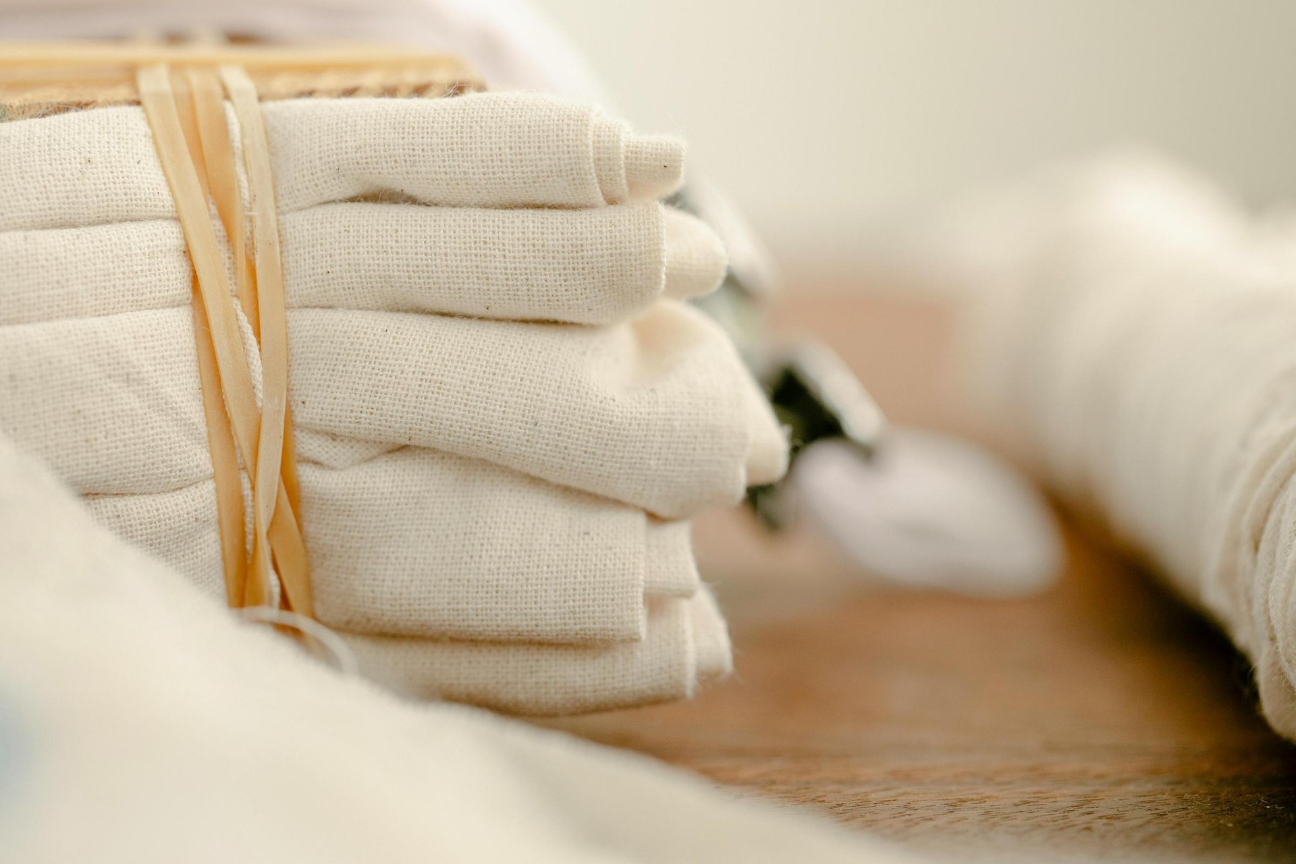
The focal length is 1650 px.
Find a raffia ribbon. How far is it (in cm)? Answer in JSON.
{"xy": [218, 320], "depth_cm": 23.8}
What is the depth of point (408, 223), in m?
0.24
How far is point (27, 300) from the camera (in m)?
0.23
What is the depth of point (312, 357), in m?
0.24
